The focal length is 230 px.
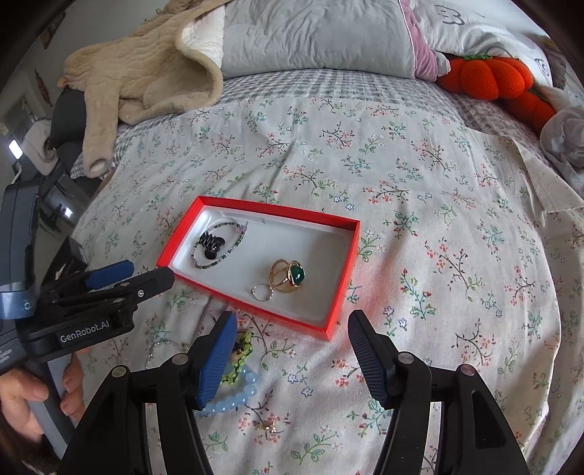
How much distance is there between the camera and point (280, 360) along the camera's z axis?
18.6cm

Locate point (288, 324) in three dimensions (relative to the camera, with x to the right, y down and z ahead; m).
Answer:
(-0.004, 0.051, 0.165)

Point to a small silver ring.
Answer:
(261, 292)

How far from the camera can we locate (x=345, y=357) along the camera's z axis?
179 millimetres

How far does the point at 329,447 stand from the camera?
142 mm

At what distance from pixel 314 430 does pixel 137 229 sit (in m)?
0.374

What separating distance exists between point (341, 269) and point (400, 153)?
25.3 centimetres

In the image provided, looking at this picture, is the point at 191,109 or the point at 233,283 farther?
the point at 191,109

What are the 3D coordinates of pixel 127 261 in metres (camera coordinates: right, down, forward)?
(-0.175, 0.005, 0.193)

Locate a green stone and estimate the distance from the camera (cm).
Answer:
(288,276), 16.7 cm

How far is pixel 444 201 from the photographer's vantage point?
23.6cm

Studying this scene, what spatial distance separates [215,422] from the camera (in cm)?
16.1

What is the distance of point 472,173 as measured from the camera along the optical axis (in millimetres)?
260

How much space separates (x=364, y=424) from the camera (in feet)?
0.484

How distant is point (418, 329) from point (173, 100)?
2.270 ft

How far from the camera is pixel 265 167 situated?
1.070 feet

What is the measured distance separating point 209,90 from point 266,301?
51.9 cm

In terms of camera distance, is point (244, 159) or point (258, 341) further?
point (244, 159)
